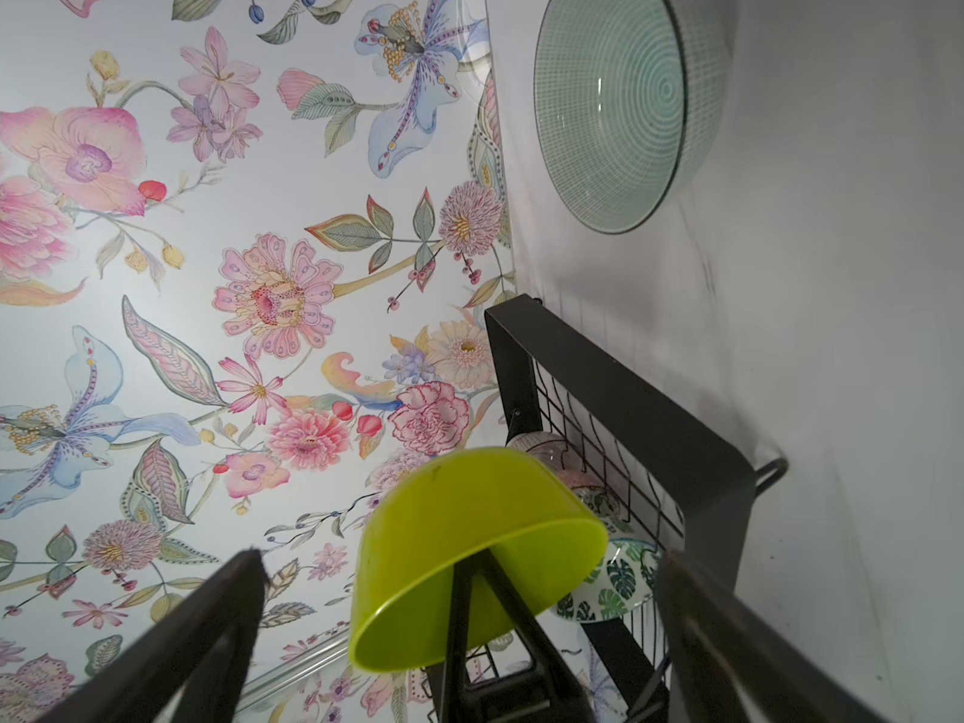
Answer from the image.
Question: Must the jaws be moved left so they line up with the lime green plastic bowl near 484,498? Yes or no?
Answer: no

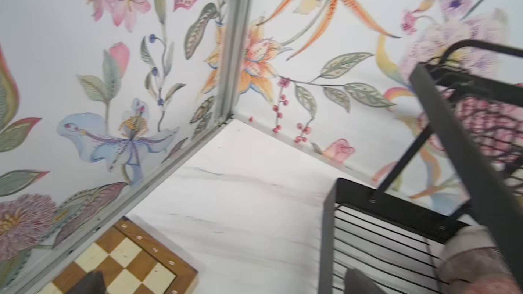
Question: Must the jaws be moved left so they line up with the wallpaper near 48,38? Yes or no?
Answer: yes

